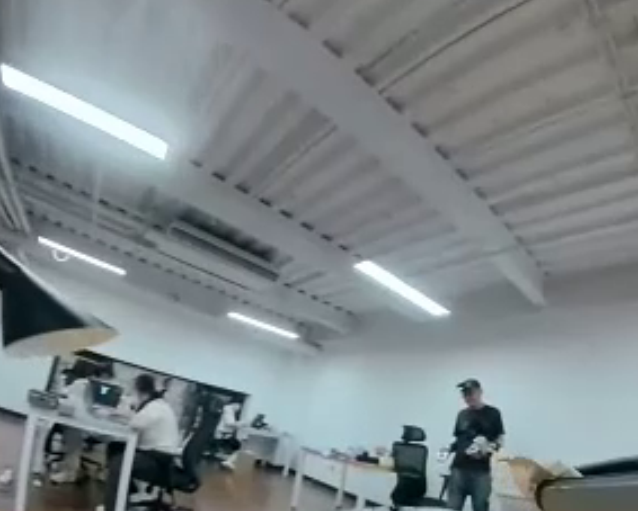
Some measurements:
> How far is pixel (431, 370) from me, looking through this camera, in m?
3.890m
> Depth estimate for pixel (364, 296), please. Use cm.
480.3cm
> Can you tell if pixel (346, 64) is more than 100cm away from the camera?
yes
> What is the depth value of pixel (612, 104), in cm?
148.0cm
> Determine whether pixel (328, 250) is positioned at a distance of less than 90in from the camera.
no
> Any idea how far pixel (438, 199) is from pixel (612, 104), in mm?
1220mm
